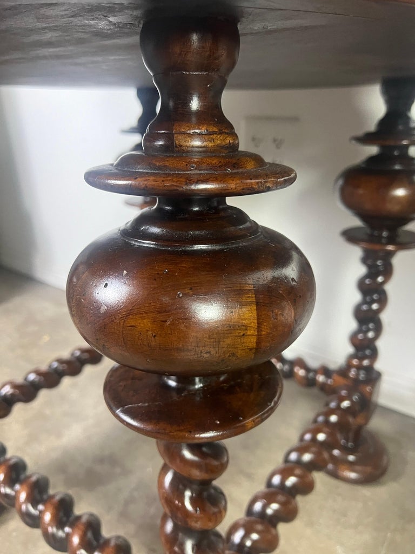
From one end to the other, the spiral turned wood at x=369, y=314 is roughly 22.4 cm.
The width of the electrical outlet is 11.7 cm.
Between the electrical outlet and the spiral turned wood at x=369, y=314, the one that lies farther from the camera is the electrical outlet.
